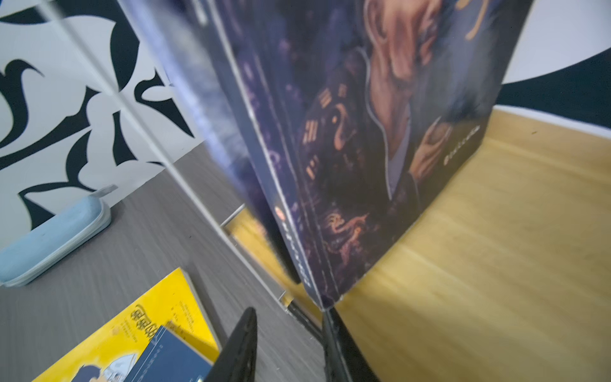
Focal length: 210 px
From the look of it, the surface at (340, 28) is 6 centimetres from the camera.
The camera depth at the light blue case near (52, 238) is 38 centimetres.
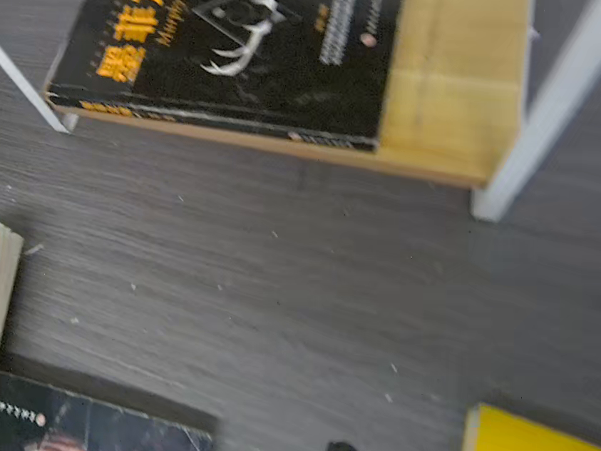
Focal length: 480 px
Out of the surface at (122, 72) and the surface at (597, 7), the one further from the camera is the surface at (122, 72).
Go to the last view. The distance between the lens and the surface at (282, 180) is 32 centimetres.
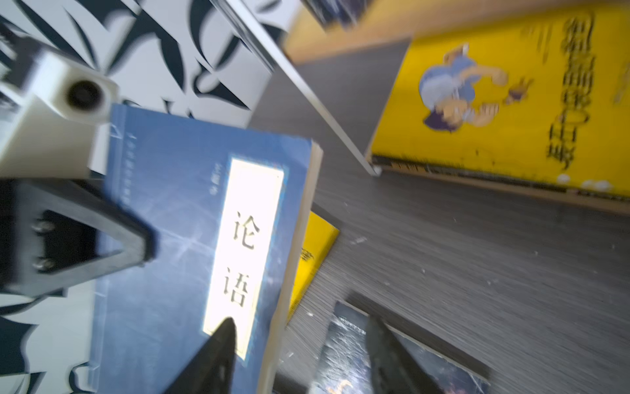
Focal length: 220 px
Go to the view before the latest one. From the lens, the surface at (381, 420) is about 27 centimetres away.
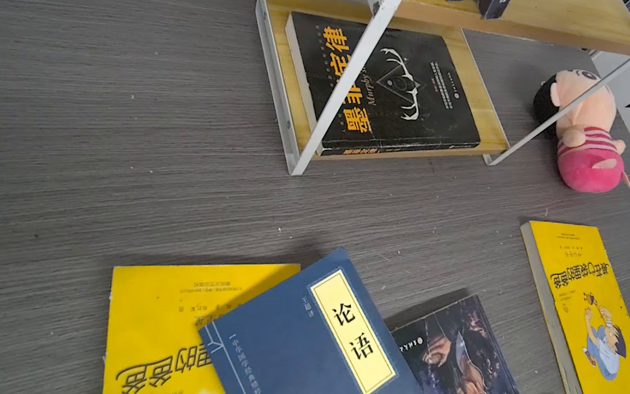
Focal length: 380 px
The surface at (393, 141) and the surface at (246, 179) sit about 15 centimetres from each other.
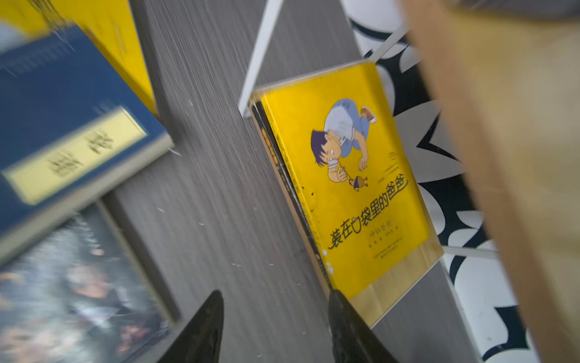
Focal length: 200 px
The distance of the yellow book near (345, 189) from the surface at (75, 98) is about 26 centimetres.
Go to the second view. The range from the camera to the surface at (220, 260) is 30 centimetres.
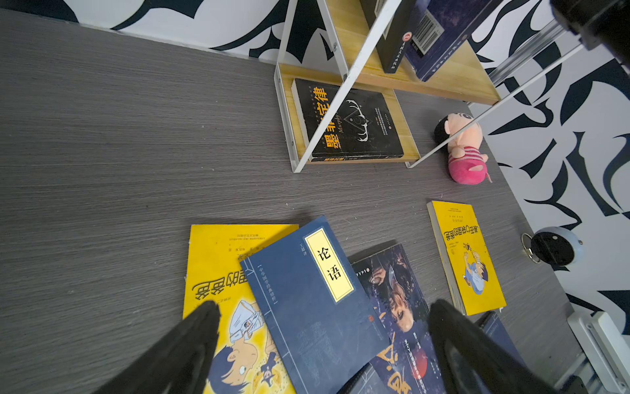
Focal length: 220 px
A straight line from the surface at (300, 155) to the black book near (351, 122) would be 13 centimetres long.
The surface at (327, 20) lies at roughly 24 centimetres from the camera.
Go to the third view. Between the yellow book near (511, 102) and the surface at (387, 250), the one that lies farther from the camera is the surface at (387, 250).
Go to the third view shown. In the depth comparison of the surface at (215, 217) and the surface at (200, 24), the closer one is the surface at (215, 217).
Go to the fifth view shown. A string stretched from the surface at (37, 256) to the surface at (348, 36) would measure 46 centimetres.
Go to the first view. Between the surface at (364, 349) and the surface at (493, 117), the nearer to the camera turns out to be the surface at (364, 349).
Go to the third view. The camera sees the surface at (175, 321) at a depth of 13 centimetres.
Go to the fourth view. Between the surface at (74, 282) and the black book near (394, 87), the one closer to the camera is the surface at (74, 282).
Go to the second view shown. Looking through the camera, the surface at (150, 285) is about 29 centimetres away.
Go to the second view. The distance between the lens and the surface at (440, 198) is 31 centimetres.
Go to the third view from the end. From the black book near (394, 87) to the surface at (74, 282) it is 34 centimetres.
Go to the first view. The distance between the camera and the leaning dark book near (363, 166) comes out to 8 centimetres.
